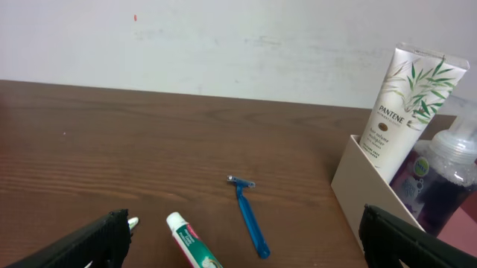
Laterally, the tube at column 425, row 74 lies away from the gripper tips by 181 mm right.
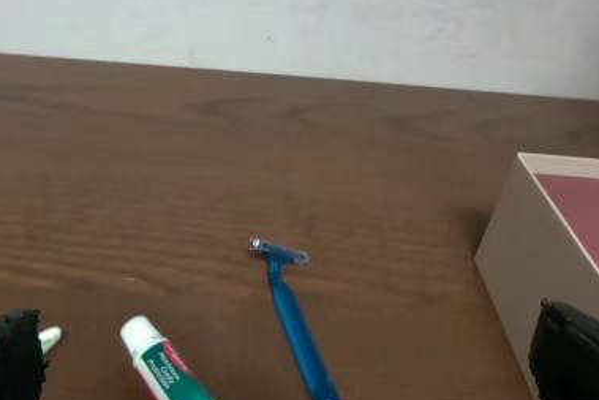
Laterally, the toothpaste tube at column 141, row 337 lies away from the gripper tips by 70 mm left.
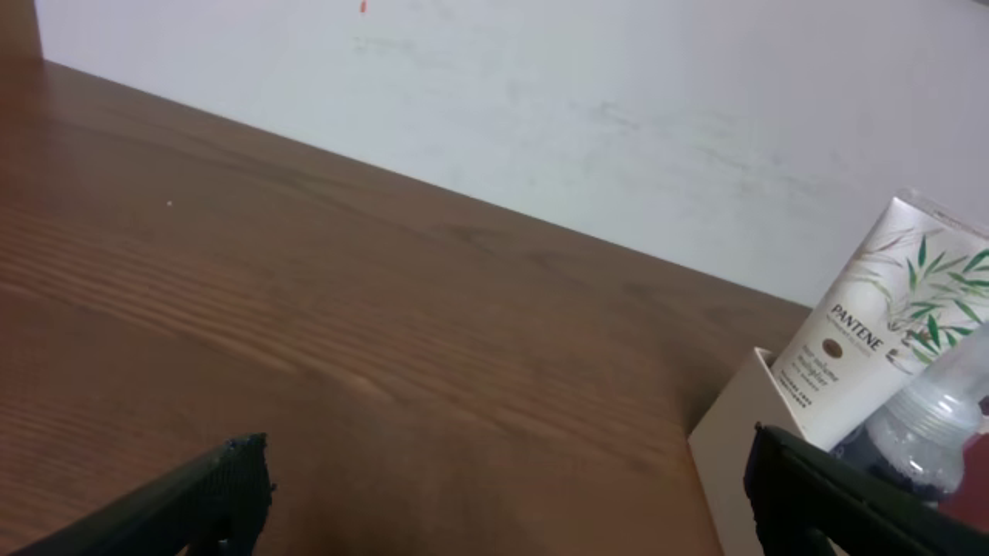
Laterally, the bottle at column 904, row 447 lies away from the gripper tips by 215 mm right.
